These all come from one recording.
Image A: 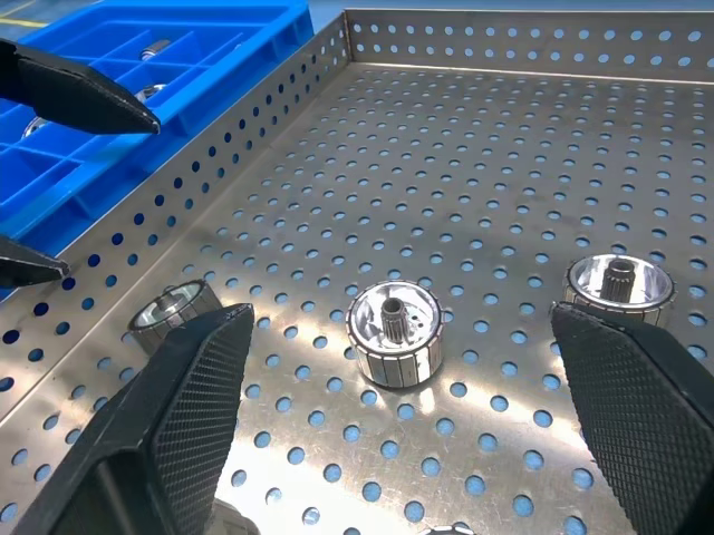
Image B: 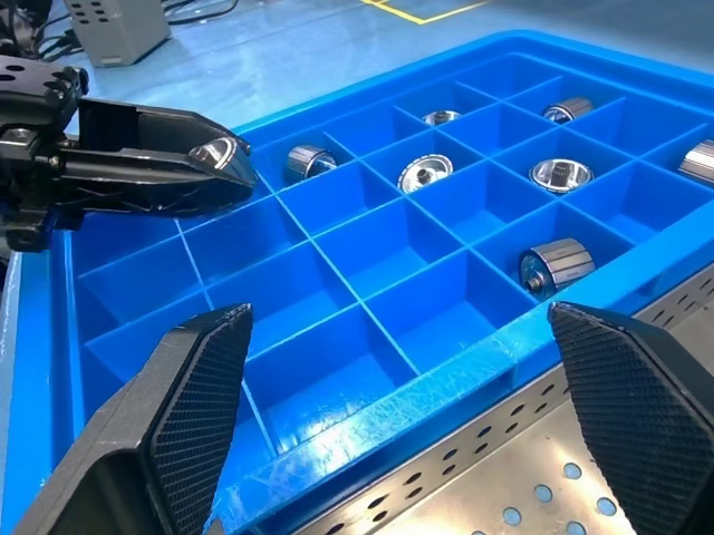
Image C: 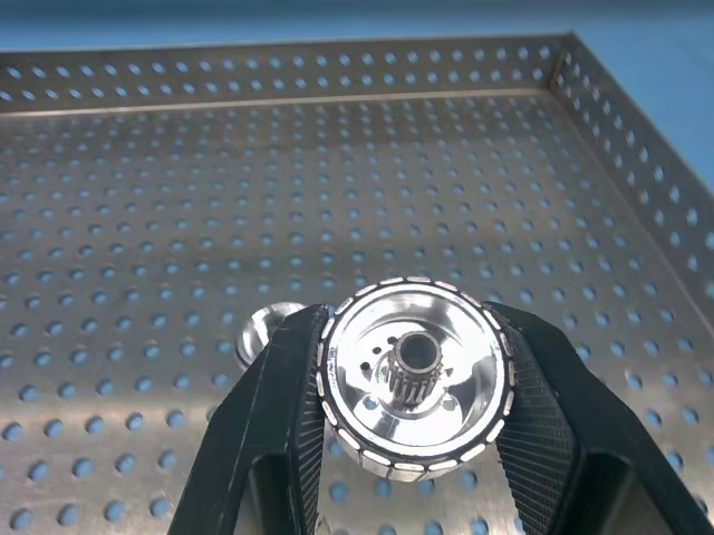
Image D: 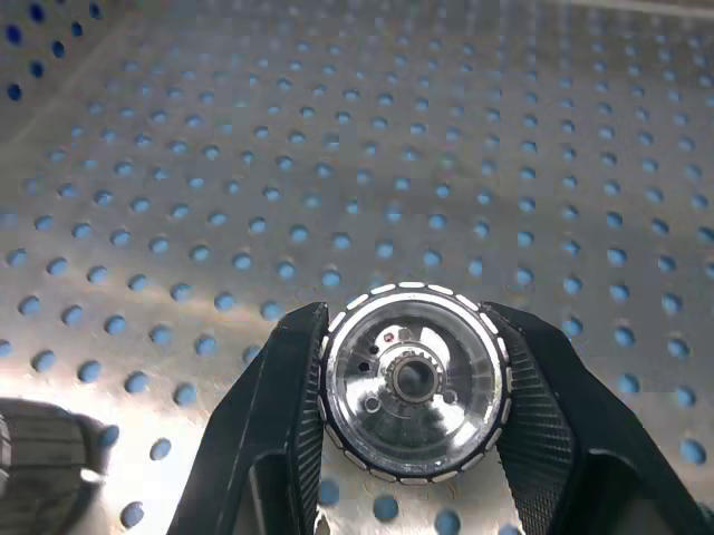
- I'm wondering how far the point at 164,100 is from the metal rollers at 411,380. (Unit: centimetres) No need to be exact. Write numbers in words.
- Nineteen centimetres
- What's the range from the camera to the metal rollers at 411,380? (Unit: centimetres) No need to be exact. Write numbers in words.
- Nine centimetres
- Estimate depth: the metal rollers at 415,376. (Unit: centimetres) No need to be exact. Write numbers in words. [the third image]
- Eight centimetres
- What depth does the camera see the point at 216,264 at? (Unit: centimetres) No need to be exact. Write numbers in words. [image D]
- Sixteen centimetres
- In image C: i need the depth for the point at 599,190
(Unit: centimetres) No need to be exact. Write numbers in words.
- Twenty-seven centimetres
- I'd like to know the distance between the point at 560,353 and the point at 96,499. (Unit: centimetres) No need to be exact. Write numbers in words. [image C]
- Seventeen centimetres
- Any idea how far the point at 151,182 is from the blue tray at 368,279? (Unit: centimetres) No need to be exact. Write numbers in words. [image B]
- Twelve centimetres
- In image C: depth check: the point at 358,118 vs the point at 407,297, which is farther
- The point at 358,118
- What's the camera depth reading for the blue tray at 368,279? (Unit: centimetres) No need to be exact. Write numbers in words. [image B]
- Twenty-five centimetres
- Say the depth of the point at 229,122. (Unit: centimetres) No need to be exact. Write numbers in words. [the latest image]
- Twenty centimetres
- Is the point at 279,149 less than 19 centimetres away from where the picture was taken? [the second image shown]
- No
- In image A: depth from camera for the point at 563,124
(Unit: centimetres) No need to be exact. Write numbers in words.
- Twenty-nine centimetres
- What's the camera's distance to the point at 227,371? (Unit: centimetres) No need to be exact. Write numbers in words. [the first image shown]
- Eight centimetres
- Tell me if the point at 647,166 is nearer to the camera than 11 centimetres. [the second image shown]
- No
